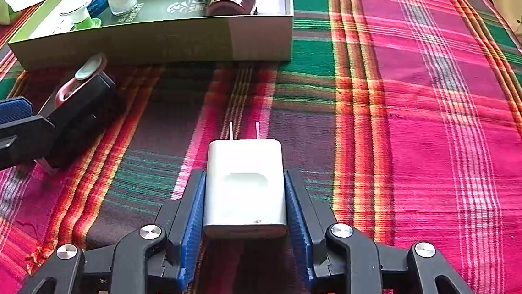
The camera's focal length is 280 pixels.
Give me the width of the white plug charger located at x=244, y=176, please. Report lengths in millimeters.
Approximately 31 mm.
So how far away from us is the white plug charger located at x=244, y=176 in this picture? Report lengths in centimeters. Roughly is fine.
The white plug charger located at x=244, y=176 sits about 11 cm away.
